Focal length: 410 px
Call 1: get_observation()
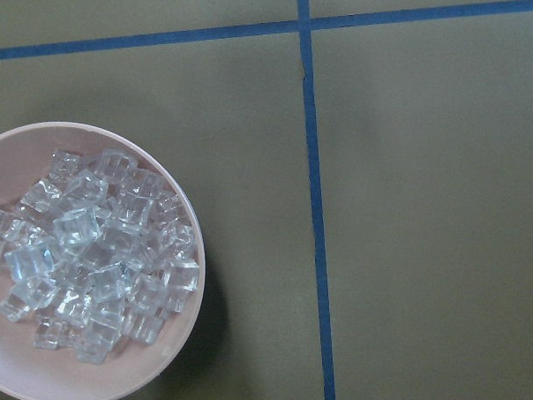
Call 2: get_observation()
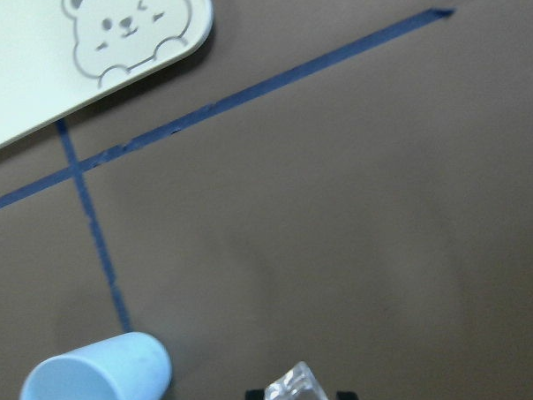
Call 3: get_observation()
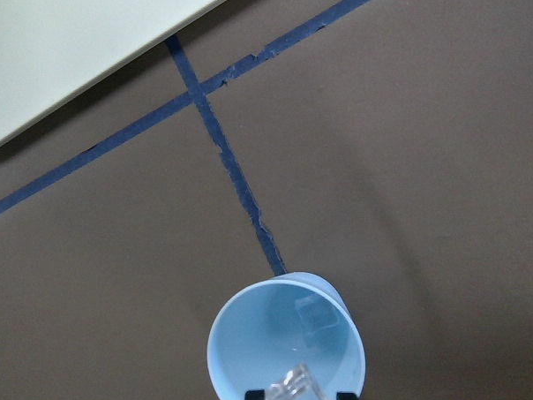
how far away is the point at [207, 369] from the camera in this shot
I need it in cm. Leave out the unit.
29.1

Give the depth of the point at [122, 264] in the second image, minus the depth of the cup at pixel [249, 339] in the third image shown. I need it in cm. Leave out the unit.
9.8

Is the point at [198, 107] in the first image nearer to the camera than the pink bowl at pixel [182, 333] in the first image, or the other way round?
pink bowl at pixel [182, 333] in the first image

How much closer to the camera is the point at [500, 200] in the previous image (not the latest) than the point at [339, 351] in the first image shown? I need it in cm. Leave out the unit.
10.5

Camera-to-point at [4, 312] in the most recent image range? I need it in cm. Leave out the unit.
32.7

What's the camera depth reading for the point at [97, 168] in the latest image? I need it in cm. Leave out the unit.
30.9

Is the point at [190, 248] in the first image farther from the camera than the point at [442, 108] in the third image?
Yes.

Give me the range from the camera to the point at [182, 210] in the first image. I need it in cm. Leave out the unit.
32.6

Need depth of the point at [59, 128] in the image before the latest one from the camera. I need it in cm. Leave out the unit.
35.1

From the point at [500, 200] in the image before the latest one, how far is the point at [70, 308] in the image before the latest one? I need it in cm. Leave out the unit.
34.4

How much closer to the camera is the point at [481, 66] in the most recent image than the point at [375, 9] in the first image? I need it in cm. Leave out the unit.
10.3

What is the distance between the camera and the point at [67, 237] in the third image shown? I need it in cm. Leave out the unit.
31.4

